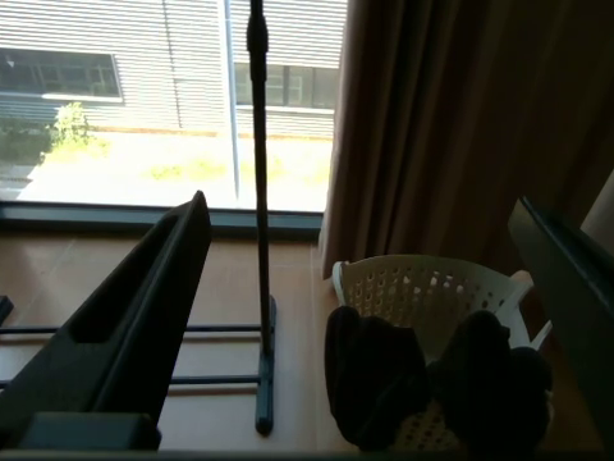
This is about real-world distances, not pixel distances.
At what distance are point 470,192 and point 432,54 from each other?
40.6 centimetres

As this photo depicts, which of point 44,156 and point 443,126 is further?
point 44,156

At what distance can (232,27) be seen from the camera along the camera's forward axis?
3.991 ft

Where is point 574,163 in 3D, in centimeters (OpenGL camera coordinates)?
(75.8, 19.0, -111.5)

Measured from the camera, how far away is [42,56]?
4.186 ft

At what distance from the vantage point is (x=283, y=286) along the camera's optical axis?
55.88 inches

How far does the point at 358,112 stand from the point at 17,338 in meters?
1.151

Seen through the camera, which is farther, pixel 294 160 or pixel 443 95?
pixel 294 160

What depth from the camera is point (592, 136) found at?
3.510 feet

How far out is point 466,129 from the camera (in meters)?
1.039

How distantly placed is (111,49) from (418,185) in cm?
100.0

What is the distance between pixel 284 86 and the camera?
4.324ft

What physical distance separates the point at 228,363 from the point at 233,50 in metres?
0.923

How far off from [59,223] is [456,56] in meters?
1.418

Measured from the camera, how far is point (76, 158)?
58.06 inches

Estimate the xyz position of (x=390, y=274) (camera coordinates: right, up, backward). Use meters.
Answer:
(0.216, -0.113, -1.048)

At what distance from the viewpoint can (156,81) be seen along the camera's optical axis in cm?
131.4

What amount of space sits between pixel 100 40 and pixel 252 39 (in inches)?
33.87

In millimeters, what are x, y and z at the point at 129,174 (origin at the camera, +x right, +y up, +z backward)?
(-634, 200, -1513)

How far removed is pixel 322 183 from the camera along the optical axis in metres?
1.540

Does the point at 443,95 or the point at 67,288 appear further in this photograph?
the point at 67,288
